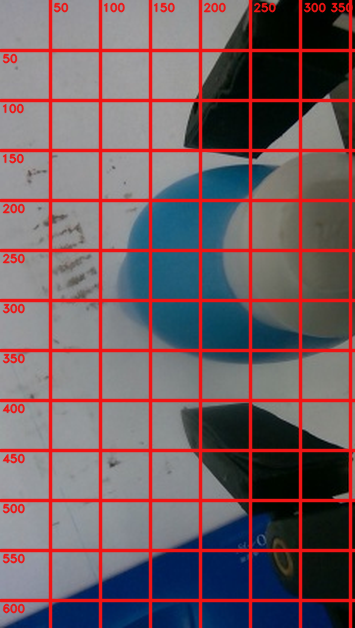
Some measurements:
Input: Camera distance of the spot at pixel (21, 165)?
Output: 22.1 centimeters
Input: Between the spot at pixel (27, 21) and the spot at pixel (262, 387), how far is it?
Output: 31.3 centimeters
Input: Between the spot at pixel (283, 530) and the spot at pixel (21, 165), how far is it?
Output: 25.1 centimeters
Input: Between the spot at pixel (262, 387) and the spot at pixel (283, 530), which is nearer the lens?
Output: the spot at pixel (283, 530)
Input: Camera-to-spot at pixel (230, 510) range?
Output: 25.2 centimeters
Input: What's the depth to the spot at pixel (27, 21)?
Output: 22.0 centimeters
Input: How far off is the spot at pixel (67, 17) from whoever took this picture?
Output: 22.4 centimeters
